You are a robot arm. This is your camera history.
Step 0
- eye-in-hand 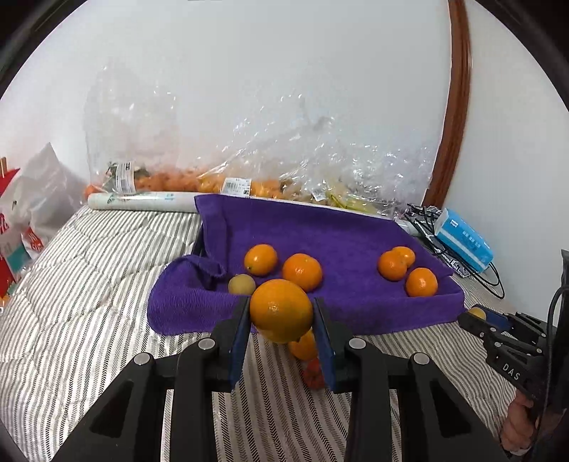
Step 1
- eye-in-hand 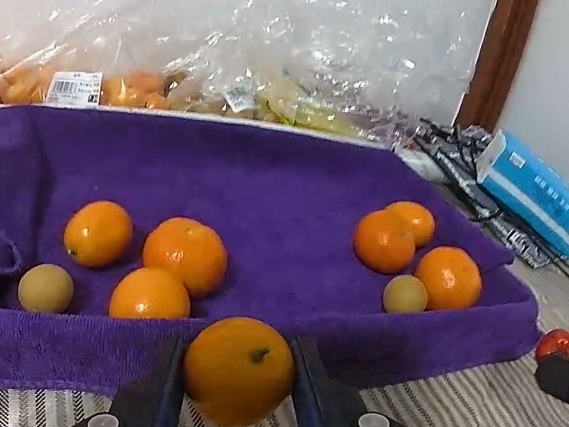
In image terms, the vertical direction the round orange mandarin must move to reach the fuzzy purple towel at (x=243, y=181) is up.
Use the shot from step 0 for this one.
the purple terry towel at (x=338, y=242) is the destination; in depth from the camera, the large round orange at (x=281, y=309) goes farther
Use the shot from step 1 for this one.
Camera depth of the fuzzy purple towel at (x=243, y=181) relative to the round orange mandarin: farther.
